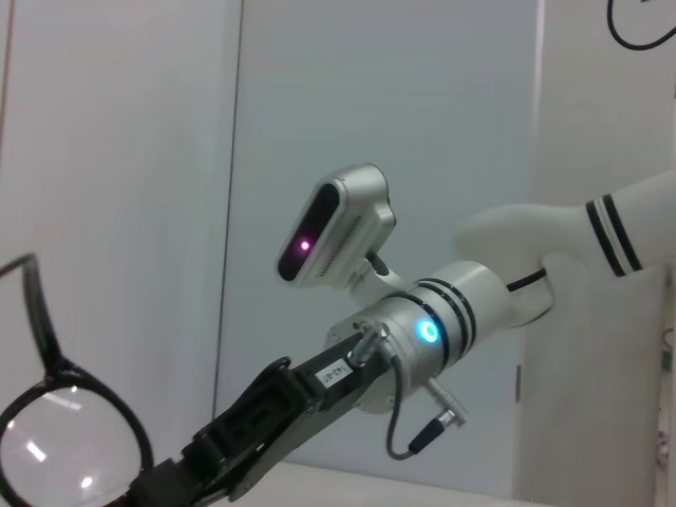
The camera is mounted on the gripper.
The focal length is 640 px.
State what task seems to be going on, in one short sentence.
A robot arm seems to be handling a pair of black-framed glasses.
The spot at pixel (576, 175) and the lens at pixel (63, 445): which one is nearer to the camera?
The lens at pixel (63, 445) is in front.
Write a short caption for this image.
Robot arm with black-framed glasses
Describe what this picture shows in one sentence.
A white and silver robot arm with a camera mounted near its wrist and a black gripper reaches down beside a pair of black-framed glasses, in front of pale panels.
